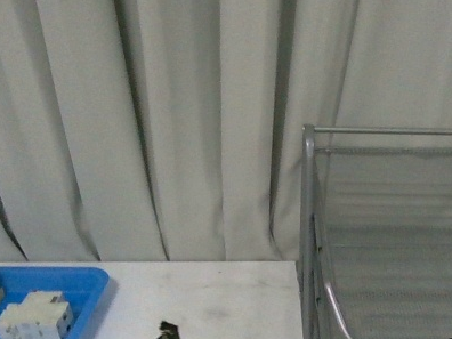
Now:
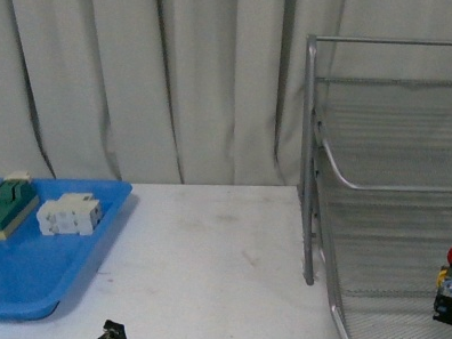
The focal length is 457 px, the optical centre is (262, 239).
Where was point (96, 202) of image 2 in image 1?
[65, 306]
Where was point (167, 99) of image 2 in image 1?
[144, 177]
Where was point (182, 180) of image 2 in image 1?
[167, 257]
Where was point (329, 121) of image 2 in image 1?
[331, 202]
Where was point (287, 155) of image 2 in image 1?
[284, 232]
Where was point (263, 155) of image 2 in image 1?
[256, 233]
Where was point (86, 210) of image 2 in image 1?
[52, 319]
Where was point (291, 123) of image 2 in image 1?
[288, 200]
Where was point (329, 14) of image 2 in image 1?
[329, 84]
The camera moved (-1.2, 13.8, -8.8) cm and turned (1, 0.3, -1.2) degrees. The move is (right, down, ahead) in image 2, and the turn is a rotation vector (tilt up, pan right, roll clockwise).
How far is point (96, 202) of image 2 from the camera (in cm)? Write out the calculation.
Same point in image 1: (65, 306)
Lens distortion: small
Corrected for the turn = (65, 306) rotated by (-1, -0.3, 1.2) degrees = (60, 310)
Shift in y = 310 − 202 = 108 px
Pixels from centre = 310 − 239 = 71 px
Depth = (focal length × move down − pixels from centre × move ahead) ÷ shift = (457 × 13.8 − 71 × (-8.8)) ÷ 108 = (6306.6 − (-624.8)) ÷ 108 = 6931.4 ÷ 108 = 64.2 cm
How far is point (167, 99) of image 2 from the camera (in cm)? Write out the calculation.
Same point in image 1: (144, 177)
Lens distortion: small
Corrected for the turn = (144, 177) rotated by (-1, -0.3, 1.2) degrees = (143, 183)
Shift in y = 183 − 99 = 84 px
Pixels from centre = 183 − 239 = -56 px
Depth = (focal length × move down − pixels from centre × move ahead) ÷ shift = (457 × 13.8 − (-56) × (-8.8)) ÷ 84 = (6306.6 − 492.8) ÷ 84 = 5813.8 ÷ 84 = 69.2 cm
